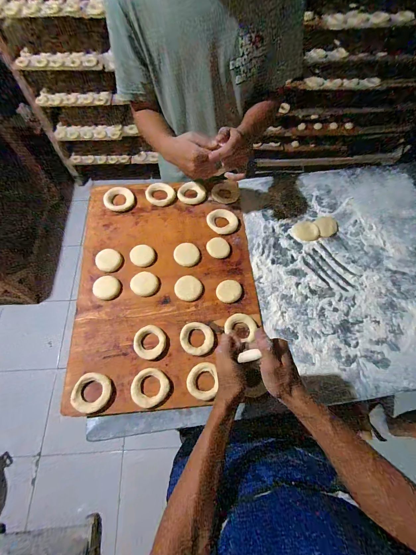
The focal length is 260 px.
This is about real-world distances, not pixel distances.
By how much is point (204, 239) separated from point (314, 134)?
4.699ft

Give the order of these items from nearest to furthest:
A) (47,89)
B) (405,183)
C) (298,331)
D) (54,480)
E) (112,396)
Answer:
(112,396), (298,331), (405,183), (54,480), (47,89)

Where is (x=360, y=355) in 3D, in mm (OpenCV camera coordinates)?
(332, 169, 556)

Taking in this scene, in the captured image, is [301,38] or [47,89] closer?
[301,38]

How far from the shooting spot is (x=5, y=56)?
1309mm

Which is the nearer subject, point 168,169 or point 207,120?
point 207,120

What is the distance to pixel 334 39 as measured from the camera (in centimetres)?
130.1

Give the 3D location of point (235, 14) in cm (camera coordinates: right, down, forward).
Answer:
(5.9, -56.0, 54.4)

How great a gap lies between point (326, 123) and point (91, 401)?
1858mm

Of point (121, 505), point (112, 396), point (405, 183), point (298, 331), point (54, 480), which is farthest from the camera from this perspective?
point (54, 480)

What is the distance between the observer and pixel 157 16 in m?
0.542

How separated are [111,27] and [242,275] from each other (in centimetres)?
63.3

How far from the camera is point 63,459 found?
4.453 feet

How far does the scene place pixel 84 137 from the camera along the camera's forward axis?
5.338ft

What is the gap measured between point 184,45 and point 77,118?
1.347m

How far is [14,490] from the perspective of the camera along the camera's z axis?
1.198m

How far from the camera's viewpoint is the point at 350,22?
3.987 feet

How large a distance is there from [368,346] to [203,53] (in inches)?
30.04

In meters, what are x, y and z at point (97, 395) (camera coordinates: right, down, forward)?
(-0.224, 0.239, 0.517)

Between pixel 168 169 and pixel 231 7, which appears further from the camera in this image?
pixel 168 169

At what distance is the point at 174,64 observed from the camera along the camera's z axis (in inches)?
23.83

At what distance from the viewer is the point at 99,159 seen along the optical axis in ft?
5.715

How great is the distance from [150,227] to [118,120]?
49.39 inches
